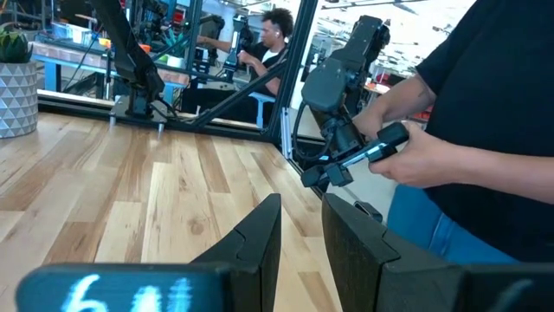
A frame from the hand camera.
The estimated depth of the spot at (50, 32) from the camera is 159.1 cm.
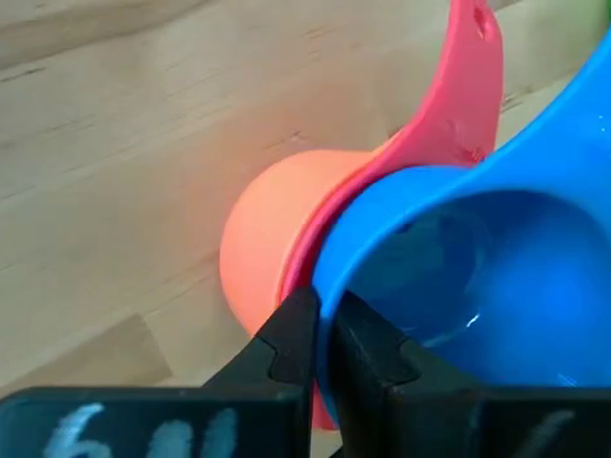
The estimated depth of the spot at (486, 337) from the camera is 12.7 cm.
